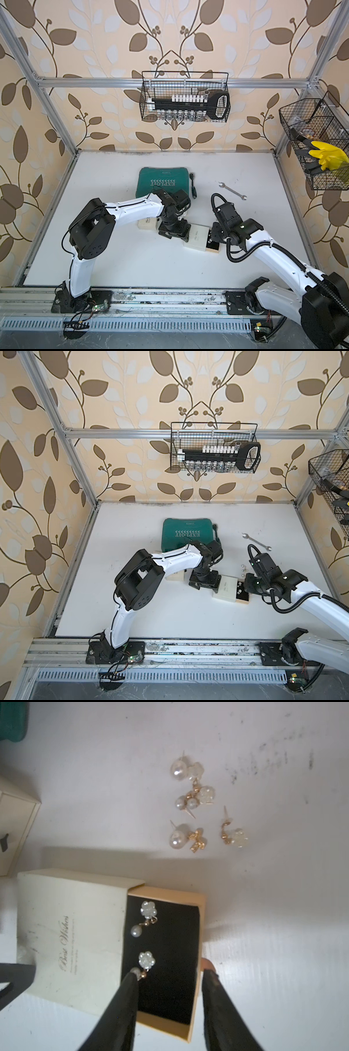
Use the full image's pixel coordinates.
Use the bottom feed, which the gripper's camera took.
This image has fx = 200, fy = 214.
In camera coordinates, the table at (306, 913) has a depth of 148 mm.
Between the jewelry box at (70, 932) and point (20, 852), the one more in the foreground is the jewelry box at (70, 932).
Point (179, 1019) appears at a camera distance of 131 mm.
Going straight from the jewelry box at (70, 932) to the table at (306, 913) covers 173 mm.
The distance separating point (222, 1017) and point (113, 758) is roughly 178 mm.
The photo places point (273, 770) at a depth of 144 mm.
